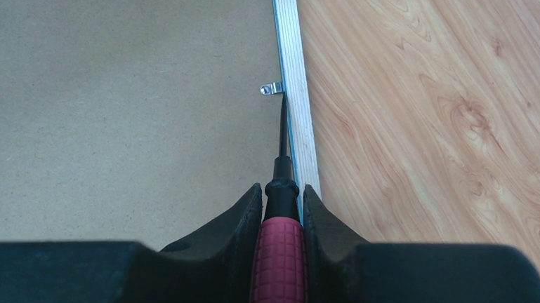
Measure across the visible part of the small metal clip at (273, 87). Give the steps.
True span ≈ 1.7 cm
Endpoints: (260, 90), (282, 86)
Apparent span = √((282 - 260)² + (90 - 86)²) = 22 px
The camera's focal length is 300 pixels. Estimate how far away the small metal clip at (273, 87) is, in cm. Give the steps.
Distance from the camera = focal length × true span / apparent span = 300 × 1.7 / 22 = 23.2 cm
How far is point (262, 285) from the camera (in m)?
0.10
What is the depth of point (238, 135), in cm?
20.8
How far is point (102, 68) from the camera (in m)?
0.20
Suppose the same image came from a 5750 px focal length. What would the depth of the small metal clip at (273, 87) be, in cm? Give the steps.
Distance from the camera = focal length × true span / apparent span = 5750 × 1.7 / 22 = 444.3 cm
